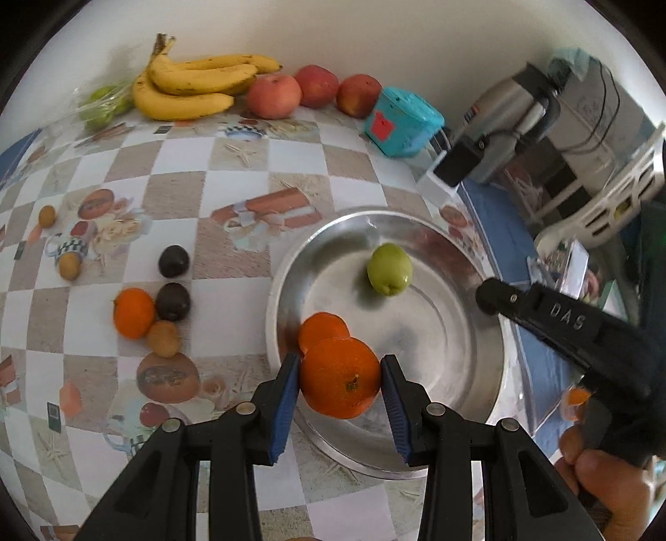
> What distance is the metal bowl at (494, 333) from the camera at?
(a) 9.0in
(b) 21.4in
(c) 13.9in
(a)
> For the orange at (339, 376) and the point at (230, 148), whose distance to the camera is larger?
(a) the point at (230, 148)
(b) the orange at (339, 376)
(a)
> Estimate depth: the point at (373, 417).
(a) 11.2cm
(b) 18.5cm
(b)
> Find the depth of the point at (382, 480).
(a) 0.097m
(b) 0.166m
(b)
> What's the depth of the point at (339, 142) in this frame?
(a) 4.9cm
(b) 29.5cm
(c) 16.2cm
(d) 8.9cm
(b)
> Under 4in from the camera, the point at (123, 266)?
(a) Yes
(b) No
(b)
